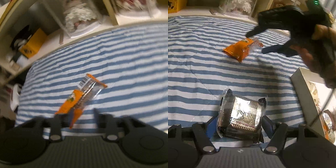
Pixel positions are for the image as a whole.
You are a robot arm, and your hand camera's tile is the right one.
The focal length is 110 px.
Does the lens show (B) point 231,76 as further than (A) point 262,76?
No

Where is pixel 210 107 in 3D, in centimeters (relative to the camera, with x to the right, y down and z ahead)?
(-7.0, 4.0, 16.8)

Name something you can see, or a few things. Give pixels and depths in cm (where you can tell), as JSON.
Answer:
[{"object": "shelf", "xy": [169, 15], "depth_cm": 30.4}, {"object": "orange snack packet", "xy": [240, 49], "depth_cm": 26.3}, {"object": "white box", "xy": [301, 94], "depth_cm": 28.3}, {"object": "striped cover", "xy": [176, 74], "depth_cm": 17.0}, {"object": "yellow box", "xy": [173, 3]}, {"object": "dark foil-wrapped snack pack", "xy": [242, 120], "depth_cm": 13.2}]

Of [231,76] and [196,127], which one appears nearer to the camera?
[196,127]

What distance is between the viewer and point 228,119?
0.129 m

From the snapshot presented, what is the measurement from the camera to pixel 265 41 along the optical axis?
393 mm

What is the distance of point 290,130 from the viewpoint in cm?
8.9

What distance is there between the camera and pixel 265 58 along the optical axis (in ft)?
1.064

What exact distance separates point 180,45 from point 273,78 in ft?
0.854

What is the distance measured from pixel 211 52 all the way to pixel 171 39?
13.1 cm

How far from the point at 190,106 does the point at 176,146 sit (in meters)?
0.119

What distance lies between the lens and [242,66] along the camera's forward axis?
26.2cm

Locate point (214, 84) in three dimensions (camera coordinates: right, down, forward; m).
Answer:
(-0.072, -0.001, 0.199)

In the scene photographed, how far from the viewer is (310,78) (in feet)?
1.191

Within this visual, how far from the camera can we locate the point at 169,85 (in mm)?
152

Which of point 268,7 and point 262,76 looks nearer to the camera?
point 262,76

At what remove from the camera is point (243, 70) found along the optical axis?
256mm
